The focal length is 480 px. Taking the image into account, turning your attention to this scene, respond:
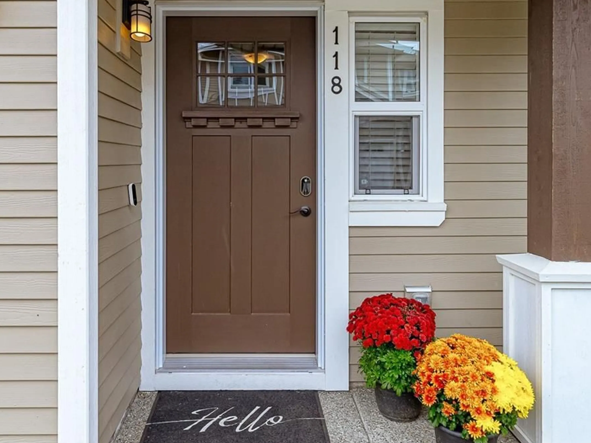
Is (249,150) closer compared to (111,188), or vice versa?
(111,188)

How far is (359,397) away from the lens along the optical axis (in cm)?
269

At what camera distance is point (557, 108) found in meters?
2.10

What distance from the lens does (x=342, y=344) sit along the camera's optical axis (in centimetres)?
274

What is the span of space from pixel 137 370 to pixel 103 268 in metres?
0.90

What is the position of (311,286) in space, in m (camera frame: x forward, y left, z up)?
(2.88, -0.09, -0.38)

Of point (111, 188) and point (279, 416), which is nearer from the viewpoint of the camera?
point (111, 188)

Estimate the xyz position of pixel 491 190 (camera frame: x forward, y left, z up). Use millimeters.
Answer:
(2763, -1090, 183)

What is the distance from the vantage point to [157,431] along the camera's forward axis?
2.31 meters

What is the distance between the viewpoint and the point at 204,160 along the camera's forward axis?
9.07 feet

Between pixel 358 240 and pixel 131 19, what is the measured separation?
65.6 inches

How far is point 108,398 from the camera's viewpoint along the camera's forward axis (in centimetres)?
210

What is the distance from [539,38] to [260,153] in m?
1.49

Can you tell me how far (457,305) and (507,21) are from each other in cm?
162

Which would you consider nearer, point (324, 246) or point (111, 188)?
point (111, 188)

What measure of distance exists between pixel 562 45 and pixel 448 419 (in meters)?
1.63

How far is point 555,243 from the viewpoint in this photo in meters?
2.14

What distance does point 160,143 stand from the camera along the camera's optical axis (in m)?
2.66

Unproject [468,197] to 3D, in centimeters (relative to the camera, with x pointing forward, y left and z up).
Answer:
(276, -96, 14)

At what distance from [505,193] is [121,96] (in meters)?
2.12

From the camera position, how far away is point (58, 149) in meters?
1.70
